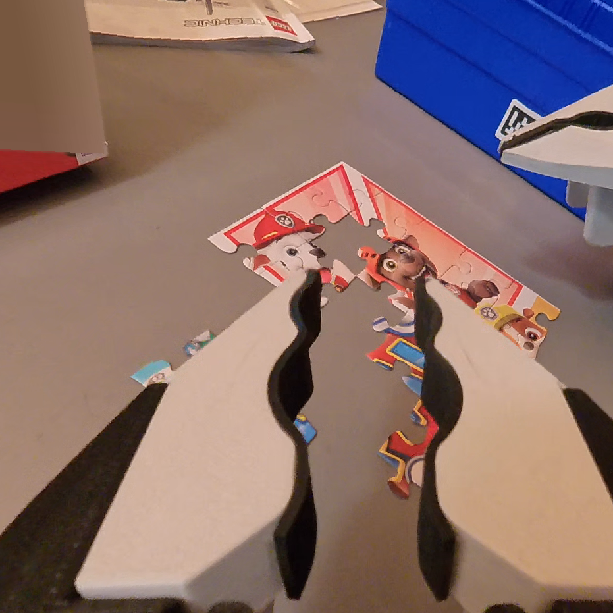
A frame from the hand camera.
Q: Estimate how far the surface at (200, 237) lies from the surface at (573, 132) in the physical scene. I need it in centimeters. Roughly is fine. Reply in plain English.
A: Around 18 centimeters, point to point.
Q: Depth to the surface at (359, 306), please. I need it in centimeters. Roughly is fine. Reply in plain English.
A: The depth is 27 centimeters.
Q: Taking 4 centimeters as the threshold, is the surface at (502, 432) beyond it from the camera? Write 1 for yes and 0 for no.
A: 1
